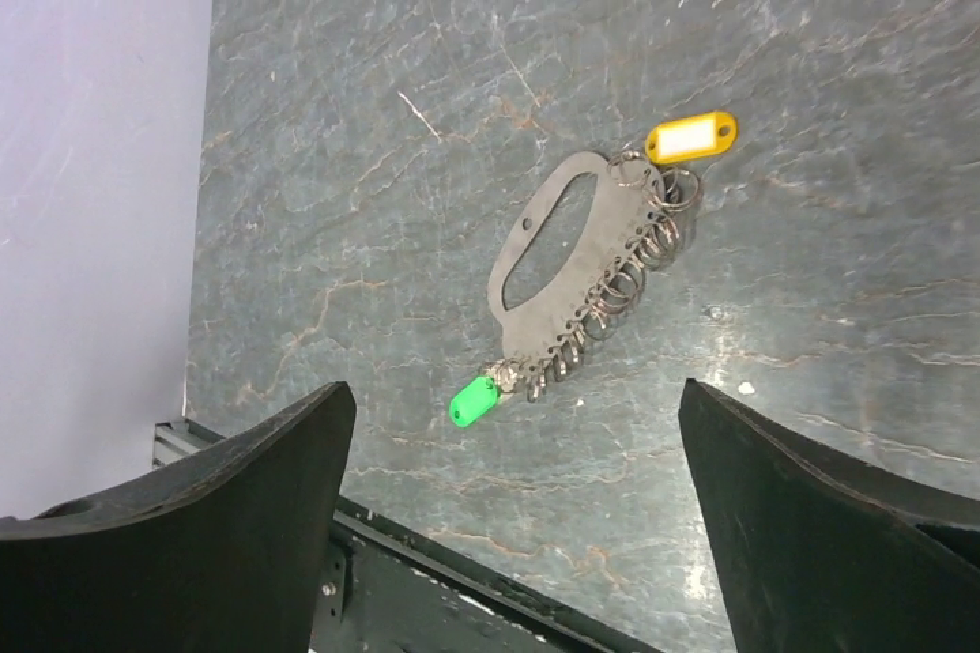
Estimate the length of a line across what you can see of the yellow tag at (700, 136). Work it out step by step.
Real size ~ 4.9 cm
Opposite edges: (645, 149), (737, 128)
Size in the image = sqrt((737 - 645)**2 + (149 - 128)**2) = 94 px
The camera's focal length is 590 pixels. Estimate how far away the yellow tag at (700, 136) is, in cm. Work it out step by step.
Depth = focal length * real size / size in the image = 590 * 4.9 / 94 = 30.8 cm
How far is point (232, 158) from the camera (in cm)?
62.2
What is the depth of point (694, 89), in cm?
31.1
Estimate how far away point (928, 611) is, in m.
0.06
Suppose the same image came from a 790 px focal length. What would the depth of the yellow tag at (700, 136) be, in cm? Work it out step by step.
Depth = focal length * real size / size in the image = 790 * 4.9 / 94 = 41.2 cm
